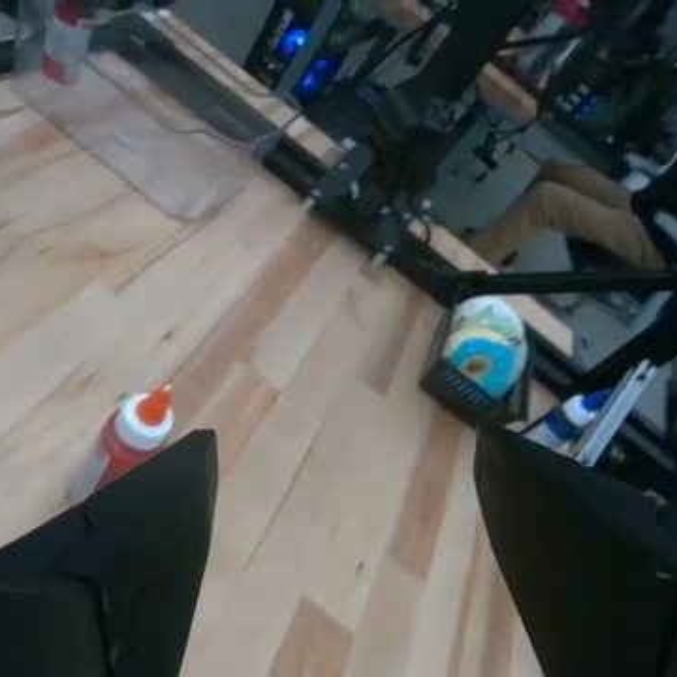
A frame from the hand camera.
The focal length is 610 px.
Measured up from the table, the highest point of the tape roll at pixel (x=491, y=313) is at 0.076 meters.
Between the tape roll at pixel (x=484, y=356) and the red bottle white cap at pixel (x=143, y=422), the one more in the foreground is the red bottle white cap.
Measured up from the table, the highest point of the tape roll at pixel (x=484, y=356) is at 0.079 meters.
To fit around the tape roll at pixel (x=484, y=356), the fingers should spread 0.051 meters.
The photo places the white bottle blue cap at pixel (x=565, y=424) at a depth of 0.590 meters.
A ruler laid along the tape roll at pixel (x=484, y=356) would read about 0.079 meters.
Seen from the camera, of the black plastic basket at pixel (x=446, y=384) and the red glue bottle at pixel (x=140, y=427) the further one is the black plastic basket.
